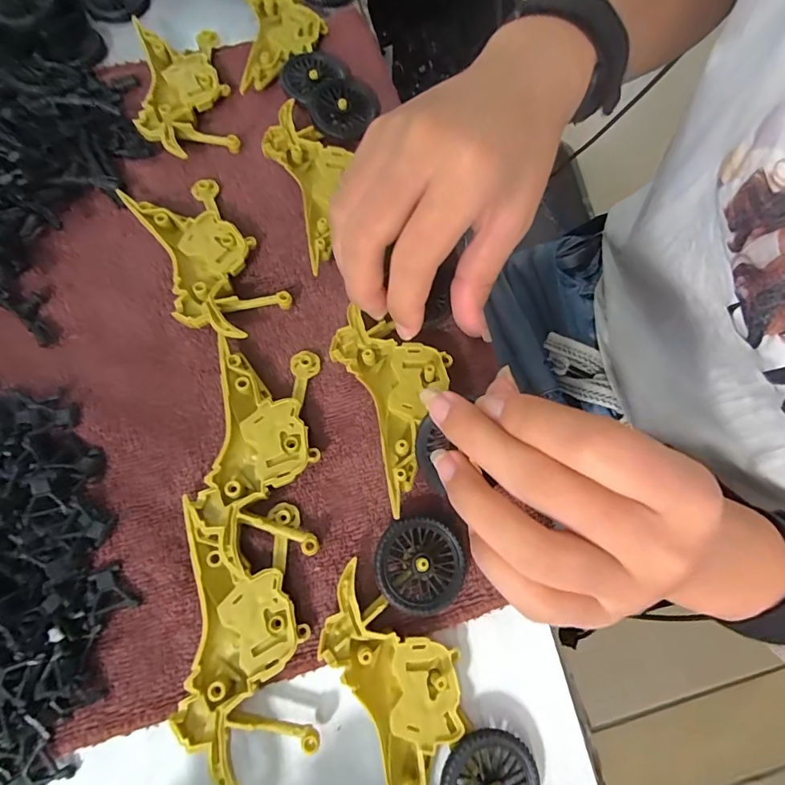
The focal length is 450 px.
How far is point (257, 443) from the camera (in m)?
0.19
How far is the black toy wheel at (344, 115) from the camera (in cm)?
25.4
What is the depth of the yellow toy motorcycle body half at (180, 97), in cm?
26.2
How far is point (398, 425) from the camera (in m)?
0.20
